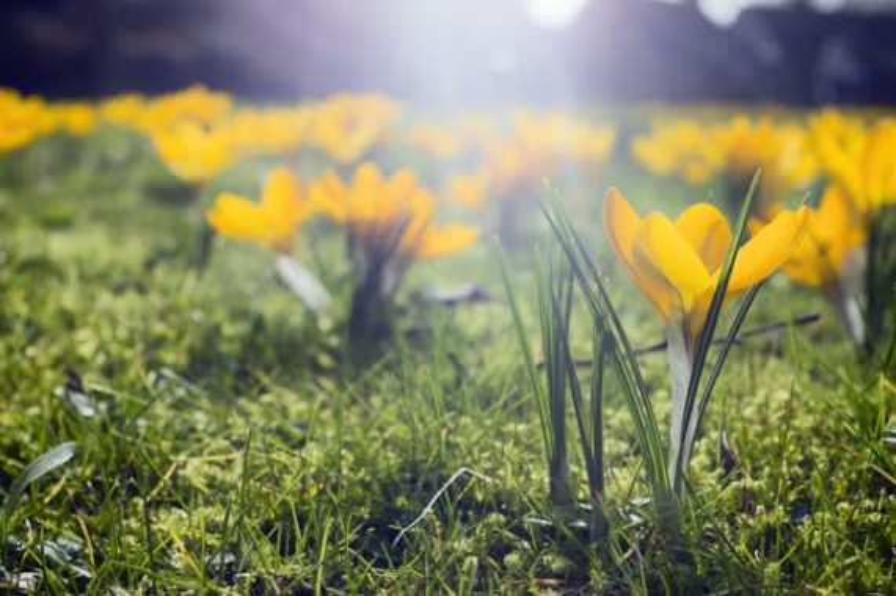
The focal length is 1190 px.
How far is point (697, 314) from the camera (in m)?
0.367
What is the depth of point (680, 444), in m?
0.366
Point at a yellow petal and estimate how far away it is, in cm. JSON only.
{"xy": [670, 261], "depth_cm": 35.2}
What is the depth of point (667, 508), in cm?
37.5
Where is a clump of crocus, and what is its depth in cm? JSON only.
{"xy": [694, 289], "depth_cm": 36.0}
